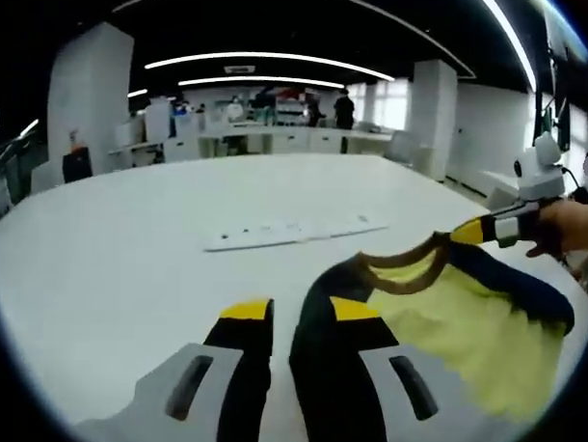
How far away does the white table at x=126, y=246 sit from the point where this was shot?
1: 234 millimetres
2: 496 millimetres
1: 234 millimetres
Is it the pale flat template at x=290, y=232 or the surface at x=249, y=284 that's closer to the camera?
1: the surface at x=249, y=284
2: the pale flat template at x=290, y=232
1: the surface at x=249, y=284
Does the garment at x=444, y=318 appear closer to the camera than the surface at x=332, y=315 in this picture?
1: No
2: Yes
1: No
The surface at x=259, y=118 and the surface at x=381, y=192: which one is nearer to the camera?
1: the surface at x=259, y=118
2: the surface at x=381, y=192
2: the surface at x=381, y=192
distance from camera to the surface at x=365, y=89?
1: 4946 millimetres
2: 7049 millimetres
1: 4946 millimetres
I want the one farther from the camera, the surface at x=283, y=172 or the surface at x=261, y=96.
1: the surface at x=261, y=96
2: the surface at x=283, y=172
1: the surface at x=261, y=96
